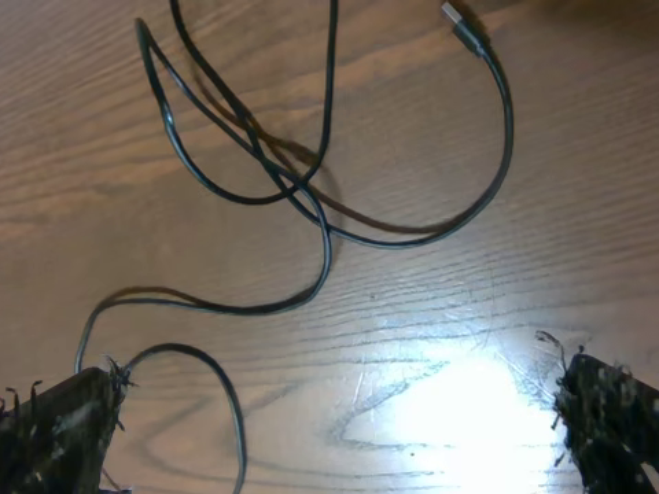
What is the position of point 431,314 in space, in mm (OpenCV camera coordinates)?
(66, 44, 287)

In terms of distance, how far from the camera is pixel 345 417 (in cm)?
32.1

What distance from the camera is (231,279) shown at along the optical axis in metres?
0.331

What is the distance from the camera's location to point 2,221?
15.80 inches

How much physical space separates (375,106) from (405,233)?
82mm

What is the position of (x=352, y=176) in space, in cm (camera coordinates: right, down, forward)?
(1.5, -4.6, 28.8)

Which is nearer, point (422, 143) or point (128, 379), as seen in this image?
point (422, 143)

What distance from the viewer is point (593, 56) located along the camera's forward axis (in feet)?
0.767

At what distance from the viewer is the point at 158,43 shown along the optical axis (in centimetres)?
31.7

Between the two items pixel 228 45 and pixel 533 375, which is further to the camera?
pixel 228 45

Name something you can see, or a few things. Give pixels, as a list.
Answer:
- black cable (327, 229)

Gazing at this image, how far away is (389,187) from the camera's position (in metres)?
0.282

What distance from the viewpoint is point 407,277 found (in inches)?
11.34

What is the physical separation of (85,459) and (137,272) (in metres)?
0.295

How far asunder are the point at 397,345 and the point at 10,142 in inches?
14.50

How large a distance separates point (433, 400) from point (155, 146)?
0.884ft

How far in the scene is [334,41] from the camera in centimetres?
27.6

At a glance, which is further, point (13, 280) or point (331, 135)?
point (13, 280)
